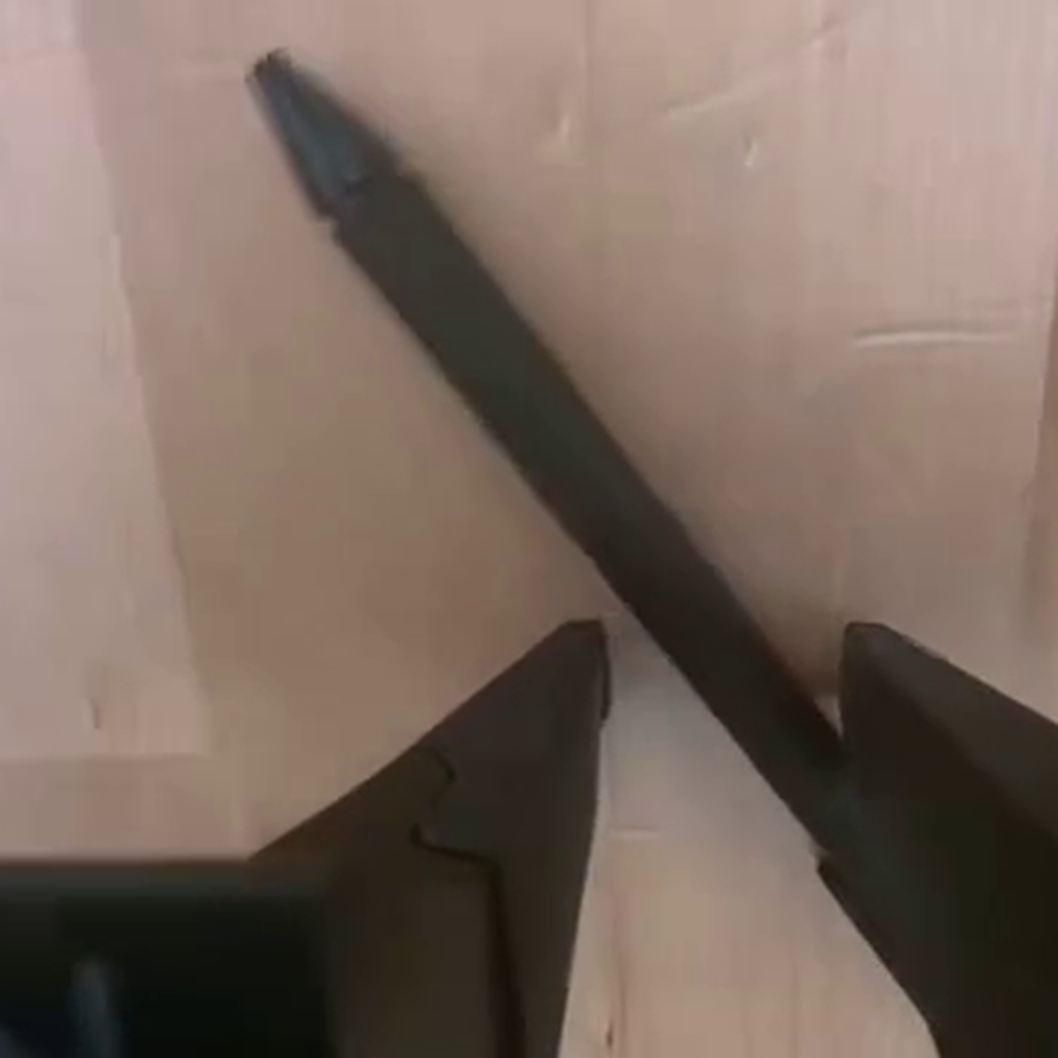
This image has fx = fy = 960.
<question>What's your best estimate of how long the thin black pen at pixel [559, 442] is? (in centimeters) Leave out the unit.</question>
<answer>9</answer>
